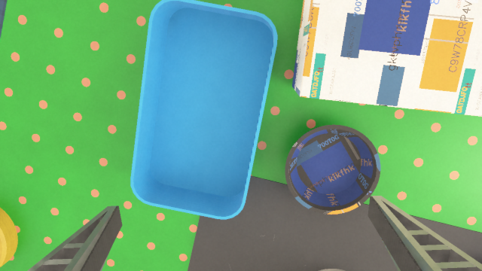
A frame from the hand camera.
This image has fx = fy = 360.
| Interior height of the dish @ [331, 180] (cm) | 2.1cm |
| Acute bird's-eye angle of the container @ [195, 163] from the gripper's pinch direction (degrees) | 77 degrees |
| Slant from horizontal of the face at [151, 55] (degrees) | 89 degrees |
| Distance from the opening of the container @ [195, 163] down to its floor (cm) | 4.9cm |
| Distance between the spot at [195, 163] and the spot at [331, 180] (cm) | 14.4cm |
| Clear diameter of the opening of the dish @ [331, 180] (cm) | 8.3cm |
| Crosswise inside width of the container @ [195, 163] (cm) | 10.5cm |
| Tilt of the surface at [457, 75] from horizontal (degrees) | 0 degrees |
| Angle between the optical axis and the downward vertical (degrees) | 14 degrees |
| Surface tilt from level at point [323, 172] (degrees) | 0 degrees |
